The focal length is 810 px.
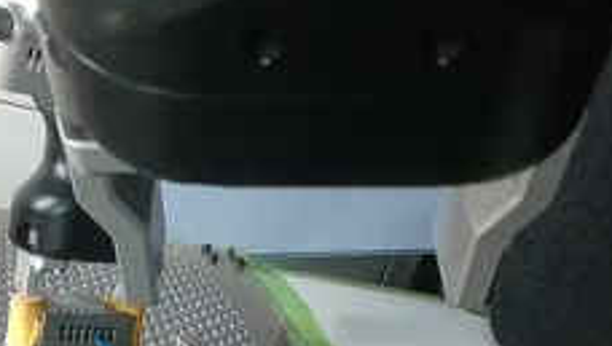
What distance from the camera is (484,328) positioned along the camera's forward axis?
906 mm

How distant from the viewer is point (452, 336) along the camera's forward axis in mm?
838

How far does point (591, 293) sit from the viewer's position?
825 mm

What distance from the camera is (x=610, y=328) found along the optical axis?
0.816 meters

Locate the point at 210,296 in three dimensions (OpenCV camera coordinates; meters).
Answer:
(-0.085, 0.111, 0.723)

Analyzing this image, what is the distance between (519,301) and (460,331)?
68mm

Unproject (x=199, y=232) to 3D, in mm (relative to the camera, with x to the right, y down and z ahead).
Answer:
(-117, 65, 891)

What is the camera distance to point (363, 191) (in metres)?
1.027

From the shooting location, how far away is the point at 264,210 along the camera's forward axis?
94.6 centimetres

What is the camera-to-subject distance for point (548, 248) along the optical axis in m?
0.854

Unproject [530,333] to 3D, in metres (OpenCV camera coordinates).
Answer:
(0.231, 0.167, 0.852)

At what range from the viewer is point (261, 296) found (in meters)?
0.766

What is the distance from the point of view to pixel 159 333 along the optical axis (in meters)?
0.608

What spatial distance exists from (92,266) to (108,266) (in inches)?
0.57

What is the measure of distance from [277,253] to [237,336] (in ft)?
0.885
